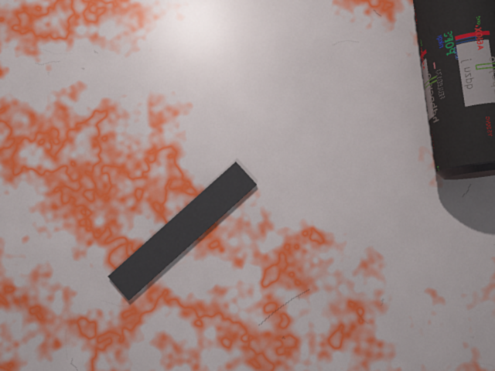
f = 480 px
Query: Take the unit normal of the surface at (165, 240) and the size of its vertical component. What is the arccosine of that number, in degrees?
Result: 0
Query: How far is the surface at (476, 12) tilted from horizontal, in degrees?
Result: 3
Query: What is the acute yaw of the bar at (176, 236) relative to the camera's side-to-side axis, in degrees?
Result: 42
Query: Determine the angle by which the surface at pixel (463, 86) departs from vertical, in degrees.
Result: 58
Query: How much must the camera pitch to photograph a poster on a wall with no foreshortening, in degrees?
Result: 84
